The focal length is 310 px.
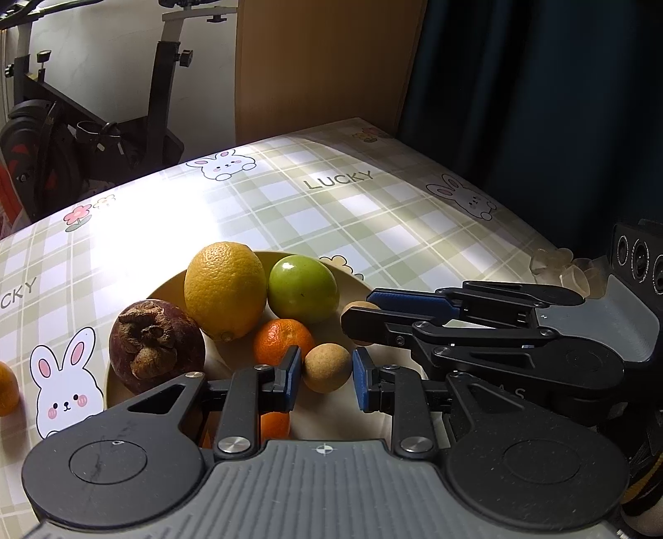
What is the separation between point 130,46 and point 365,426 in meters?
1.312

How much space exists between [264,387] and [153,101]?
3.020 feet

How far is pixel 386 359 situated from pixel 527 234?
29.0cm

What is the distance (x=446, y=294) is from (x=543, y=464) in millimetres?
141

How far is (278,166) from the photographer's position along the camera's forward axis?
0.367 m

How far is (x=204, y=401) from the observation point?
89 millimetres

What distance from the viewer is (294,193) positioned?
330 millimetres

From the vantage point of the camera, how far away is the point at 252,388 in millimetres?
88

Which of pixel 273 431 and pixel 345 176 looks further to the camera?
pixel 345 176

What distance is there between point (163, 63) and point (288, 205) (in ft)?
2.313

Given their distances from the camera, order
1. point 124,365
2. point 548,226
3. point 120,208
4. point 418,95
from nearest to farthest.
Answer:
1. point 124,365
2. point 120,208
3. point 548,226
4. point 418,95

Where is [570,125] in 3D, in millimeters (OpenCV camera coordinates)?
(317, -199, 267)

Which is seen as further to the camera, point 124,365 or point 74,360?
point 74,360

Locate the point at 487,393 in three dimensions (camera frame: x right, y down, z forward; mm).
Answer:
(49, 34, 80)

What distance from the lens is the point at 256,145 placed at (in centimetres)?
41.0

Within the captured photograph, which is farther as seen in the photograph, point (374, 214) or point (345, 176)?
point (345, 176)

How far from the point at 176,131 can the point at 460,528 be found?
1.355 meters

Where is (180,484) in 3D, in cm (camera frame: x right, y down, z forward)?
(-2.8, 4.0, 4.6)

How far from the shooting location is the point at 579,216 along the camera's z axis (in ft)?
1.013

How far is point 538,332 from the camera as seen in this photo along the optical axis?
0.119 meters

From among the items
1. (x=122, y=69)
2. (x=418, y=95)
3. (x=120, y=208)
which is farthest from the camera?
(x=122, y=69)

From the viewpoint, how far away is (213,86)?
0.970 metres

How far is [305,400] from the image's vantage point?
180mm
